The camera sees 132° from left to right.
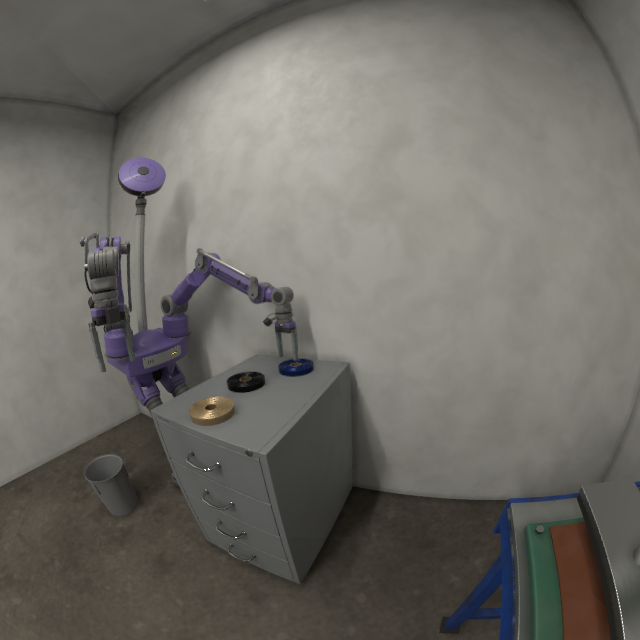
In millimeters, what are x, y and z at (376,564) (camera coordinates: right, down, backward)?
(222, 962, -774)

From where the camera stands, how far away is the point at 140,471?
1.297m

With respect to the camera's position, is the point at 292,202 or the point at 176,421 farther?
the point at 292,202

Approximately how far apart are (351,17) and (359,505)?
2355mm

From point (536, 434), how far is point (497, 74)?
1472 mm

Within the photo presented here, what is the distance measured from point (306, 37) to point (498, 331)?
1584 millimetres

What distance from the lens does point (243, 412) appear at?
0.757 m

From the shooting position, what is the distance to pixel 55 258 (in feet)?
4.279

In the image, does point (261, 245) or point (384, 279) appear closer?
point (384, 279)

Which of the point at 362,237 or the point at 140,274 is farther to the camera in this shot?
the point at 140,274

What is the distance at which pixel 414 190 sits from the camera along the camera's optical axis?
2.880 feet

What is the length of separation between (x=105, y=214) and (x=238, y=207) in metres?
1.473

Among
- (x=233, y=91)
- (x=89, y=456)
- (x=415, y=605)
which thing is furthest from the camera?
(x=89, y=456)

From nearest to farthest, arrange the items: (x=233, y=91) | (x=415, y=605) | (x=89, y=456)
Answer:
(x=415, y=605), (x=233, y=91), (x=89, y=456)

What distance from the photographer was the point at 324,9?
75.9 cm

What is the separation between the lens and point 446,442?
101.9 cm

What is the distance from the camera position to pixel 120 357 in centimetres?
98.8

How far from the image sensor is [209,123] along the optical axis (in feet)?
3.772

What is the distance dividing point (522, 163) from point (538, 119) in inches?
8.93

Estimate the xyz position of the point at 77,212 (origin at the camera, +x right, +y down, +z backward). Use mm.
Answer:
(-1838, -815, -1416)

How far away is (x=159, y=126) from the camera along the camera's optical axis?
130.4cm

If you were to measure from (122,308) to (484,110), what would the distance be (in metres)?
1.322

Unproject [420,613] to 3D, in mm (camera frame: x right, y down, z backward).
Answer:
(344, 1006, -515)
